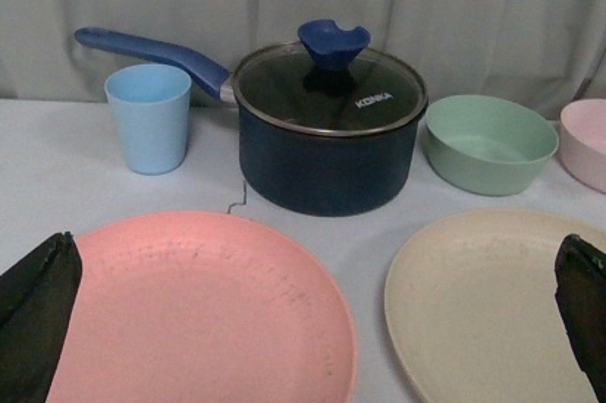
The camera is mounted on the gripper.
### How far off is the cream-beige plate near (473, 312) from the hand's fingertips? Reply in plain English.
The straight-line distance between the gripper tips and the cream-beige plate near (473, 312) is 14.1 in.

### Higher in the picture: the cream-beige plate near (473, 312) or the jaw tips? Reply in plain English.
In the picture, the jaw tips appear higher than the cream-beige plate near (473, 312).

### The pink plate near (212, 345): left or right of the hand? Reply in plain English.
Horizontally, the pink plate near (212, 345) is offset from the gripper to the left.

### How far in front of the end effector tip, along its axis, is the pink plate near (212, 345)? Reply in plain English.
Only counting the approach direction, the pink plate near (212, 345) is forward of the fingertip plane by 7.0 in.

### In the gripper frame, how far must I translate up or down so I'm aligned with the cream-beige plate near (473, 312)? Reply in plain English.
The gripper's vertical error to the cream-beige plate near (473, 312), expressed in its own frame, is 10.0 in down.

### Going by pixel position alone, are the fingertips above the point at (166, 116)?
No.

